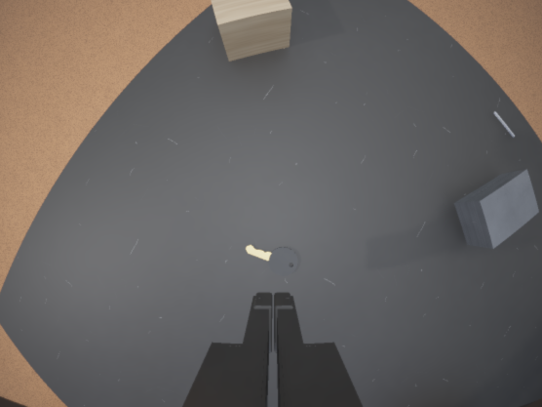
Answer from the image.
- Which one is less deep in the scene, the block at (497,209) or the point at (152,316)? Format: JSON
- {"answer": "block at (497,209)"}
- What's the straight distance from the point at (439,22) over to the block at (497,209)? I need it in centimetres. Format: JSON
- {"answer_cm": 135.2}
- Give me the range from the camera to the point at (439,22). I need it in centimetres. Format: JSON
- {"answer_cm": 103.2}
- How far into the scene is the point at (86,87), counting from the camera? I need it in centimetres. Format: JSON
- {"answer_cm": 104.5}
- How much is the distance from the point at (477,357) to the point at (86,87)? I need it in centimetres. Format: JSON
- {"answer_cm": 152.8}
- Please report the distance between the lens and the point at (330,67). I need it in centimetres. Format: JSON
- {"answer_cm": 25.9}
- depth of the point at (477,357)
I need it in centimetres. Format: JSON
- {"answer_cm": 24.4}
- What's the length of the vector from the point at (330,67) to the point at (444,91)? I need it in centimetres. Format: JSON
- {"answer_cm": 12.9}
